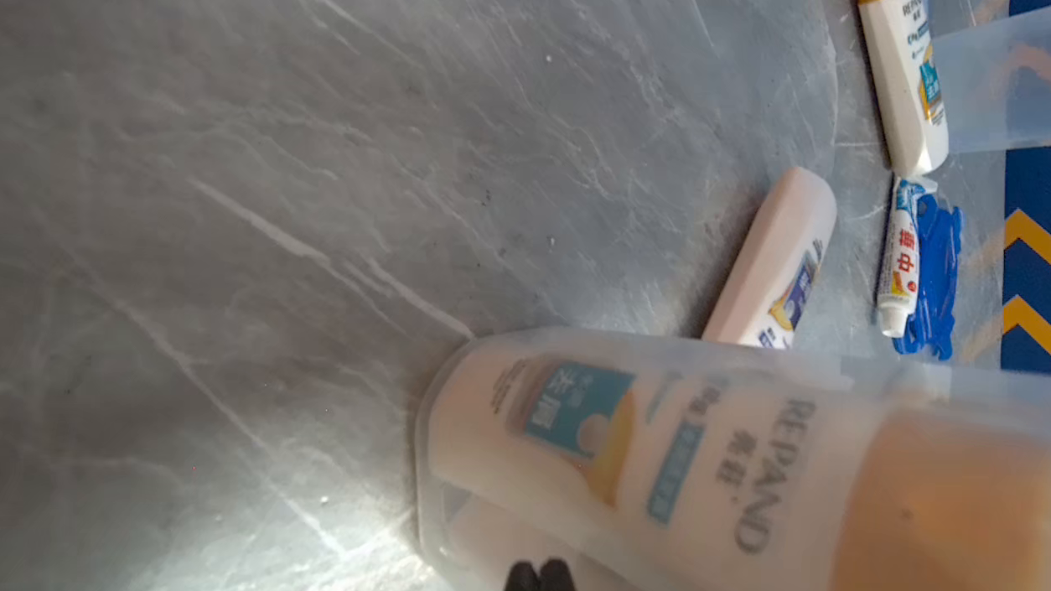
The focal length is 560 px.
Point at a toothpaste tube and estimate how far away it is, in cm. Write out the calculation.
Location: (898, 278)
Endpoints: (890, 336), (914, 179)
Span in the image = √((914 − 890)² + (336 − 179)²) = 159 px
Physical span ≈ 9.5 cm
Depth = focal length × physical span / span in the image = 560 × 9.5 / 159 = 33.5 cm
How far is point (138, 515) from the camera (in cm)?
10.9
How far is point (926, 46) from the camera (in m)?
0.31
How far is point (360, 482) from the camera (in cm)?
13.7
